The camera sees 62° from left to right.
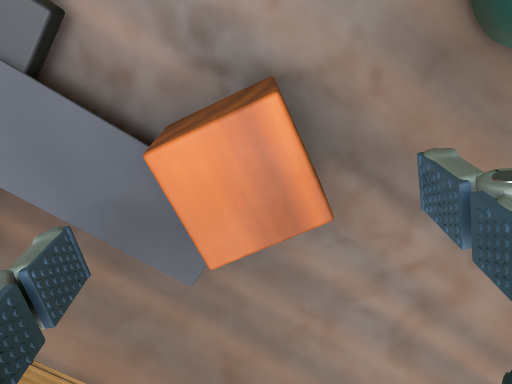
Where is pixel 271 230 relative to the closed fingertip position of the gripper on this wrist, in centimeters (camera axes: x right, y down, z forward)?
(1.1, 0.6, 1.0)

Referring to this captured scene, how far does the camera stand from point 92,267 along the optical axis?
0.805ft

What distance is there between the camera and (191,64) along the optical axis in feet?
0.67

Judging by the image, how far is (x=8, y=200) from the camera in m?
0.23

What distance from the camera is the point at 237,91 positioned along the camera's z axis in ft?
0.68

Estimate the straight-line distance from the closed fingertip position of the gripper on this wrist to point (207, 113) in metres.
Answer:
0.05

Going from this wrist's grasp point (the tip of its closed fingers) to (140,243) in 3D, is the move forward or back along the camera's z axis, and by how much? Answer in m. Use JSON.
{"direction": "forward", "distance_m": 0.048}

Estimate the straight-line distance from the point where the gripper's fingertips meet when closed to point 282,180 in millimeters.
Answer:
21

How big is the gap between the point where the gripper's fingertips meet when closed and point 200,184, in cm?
2.2

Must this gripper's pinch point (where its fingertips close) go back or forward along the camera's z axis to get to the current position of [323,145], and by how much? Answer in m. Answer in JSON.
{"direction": "forward", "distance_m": 0.048}

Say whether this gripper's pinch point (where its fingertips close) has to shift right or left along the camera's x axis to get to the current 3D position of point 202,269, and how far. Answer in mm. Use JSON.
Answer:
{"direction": "left", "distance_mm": 24}

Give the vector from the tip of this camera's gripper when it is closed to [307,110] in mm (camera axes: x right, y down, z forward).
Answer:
(30, -51, 41)

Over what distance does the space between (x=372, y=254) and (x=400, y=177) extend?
0.05m

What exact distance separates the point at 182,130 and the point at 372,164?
0.338 ft

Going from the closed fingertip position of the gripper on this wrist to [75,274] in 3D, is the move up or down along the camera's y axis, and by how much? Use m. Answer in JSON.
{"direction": "down", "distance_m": 0.023}

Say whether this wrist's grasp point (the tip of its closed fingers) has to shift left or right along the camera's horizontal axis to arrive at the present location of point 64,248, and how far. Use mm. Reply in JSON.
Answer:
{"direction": "left", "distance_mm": 69}

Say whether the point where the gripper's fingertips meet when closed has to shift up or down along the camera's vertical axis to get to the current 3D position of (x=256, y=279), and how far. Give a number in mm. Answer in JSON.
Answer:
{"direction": "down", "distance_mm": 41}

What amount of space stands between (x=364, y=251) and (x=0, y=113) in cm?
19.7

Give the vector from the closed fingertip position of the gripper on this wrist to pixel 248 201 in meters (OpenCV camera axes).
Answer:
(0.001, -0.006, 0.005)

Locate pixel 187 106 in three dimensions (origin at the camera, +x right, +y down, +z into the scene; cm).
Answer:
(-3.4, -4.2, 21.0)
